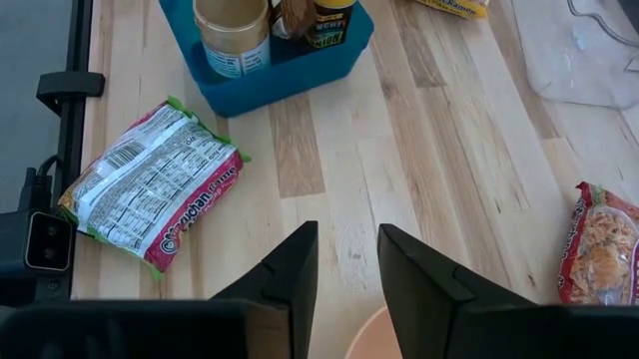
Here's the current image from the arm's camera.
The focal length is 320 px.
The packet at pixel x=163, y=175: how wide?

13 centimeters

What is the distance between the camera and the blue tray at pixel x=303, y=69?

32 centimeters

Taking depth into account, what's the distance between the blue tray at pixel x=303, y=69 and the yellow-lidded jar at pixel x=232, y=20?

9 centimeters

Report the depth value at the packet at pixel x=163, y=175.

27 centimeters

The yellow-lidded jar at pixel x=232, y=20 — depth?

25 centimeters

